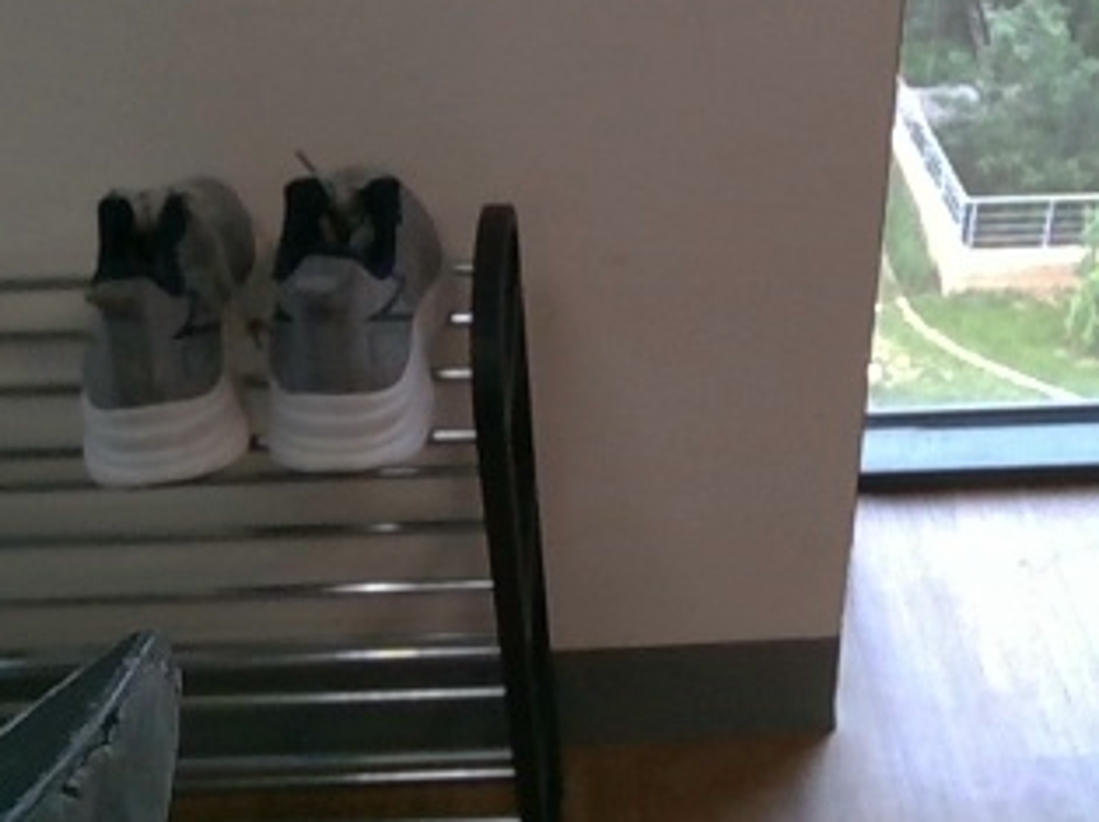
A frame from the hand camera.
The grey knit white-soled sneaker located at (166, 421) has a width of 6.0 cm.
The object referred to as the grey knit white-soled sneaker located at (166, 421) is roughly 14.4 cm long.
